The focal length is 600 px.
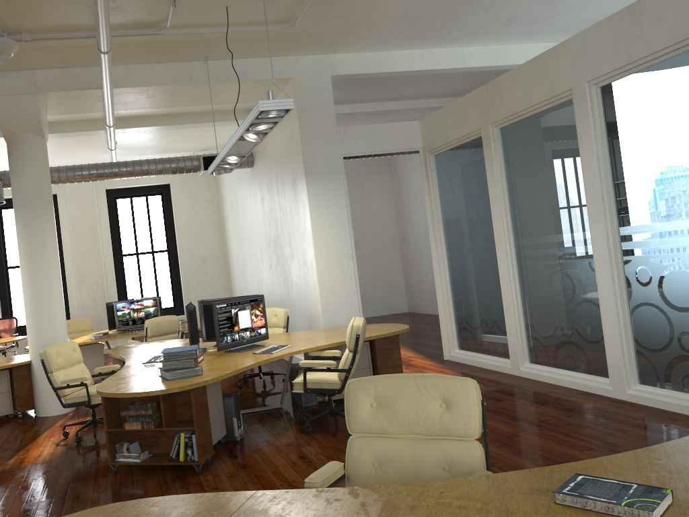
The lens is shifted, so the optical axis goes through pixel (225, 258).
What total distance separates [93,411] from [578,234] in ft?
17.4

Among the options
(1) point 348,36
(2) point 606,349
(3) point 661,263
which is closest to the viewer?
(3) point 661,263

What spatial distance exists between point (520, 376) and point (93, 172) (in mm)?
7308

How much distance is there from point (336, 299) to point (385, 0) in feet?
12.4

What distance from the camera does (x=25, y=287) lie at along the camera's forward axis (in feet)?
25.7

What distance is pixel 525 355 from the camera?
6.85m

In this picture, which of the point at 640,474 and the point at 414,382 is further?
the point at 414,382

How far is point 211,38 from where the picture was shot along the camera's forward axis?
726 centimetres

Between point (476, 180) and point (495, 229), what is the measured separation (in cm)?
76

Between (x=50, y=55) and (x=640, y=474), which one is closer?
(x=640, y=474)

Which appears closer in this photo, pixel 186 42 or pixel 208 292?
pixel 186 42

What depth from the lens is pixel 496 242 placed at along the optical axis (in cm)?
707

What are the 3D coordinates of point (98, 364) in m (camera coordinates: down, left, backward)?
(1.78, 2.13, -10.03)

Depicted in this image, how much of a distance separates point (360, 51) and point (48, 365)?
5874mm

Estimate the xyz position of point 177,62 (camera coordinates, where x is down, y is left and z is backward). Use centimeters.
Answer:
(-261, 64, -793)

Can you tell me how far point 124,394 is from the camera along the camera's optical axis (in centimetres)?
468

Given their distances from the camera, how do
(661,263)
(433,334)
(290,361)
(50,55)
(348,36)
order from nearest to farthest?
(661,263) < (290,361) < (50,55) < (348,36) < (433,334)

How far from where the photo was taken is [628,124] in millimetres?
5204

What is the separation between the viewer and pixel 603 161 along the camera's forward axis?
5.46 meters

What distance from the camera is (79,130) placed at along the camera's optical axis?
1030 cm

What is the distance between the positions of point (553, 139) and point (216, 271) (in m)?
9.63

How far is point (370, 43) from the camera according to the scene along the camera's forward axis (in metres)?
8.08

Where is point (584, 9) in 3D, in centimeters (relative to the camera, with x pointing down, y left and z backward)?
(-323, -467, -775)
